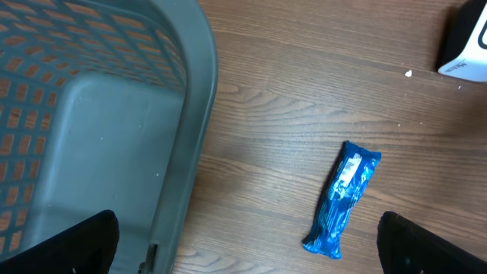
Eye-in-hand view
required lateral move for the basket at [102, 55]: Left.
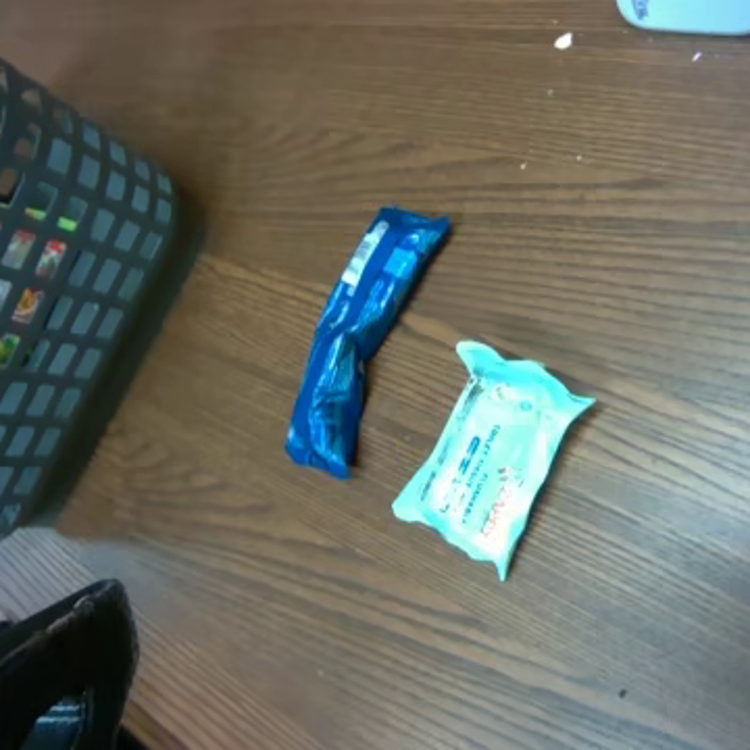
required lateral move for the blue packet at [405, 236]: Left.
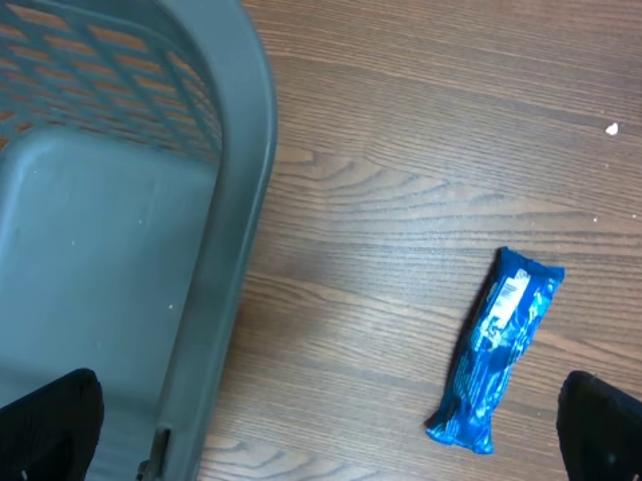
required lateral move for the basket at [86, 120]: Left.
